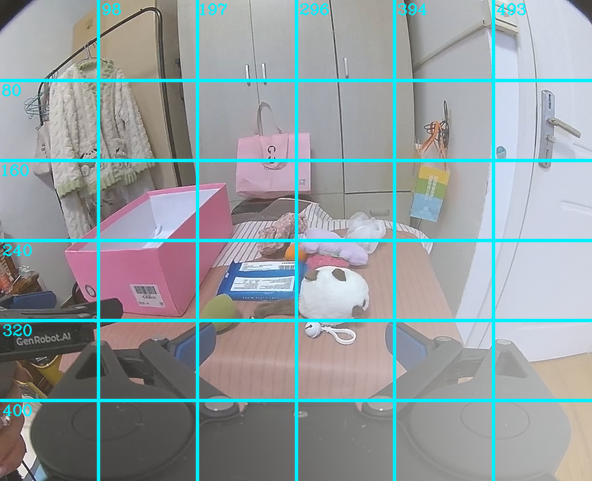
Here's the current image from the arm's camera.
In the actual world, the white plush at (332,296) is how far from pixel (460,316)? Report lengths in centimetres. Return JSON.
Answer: {"value_cm": 71.6}
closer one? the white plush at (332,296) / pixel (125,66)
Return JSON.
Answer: {"value": "white plush at (332,296)"}
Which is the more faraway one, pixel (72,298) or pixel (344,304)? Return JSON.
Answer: {"value": "pixel (72,298)"}
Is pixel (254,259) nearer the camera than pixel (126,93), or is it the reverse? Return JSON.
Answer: {"value": "pixel (254,259)"}
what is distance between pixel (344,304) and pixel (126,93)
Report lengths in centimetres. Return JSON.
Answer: {"value_cm": 141.1}
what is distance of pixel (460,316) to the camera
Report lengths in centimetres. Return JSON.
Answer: {"value_cm": 79.4}
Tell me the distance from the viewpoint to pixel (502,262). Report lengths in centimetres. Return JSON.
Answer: {"value_cm": 66.6}
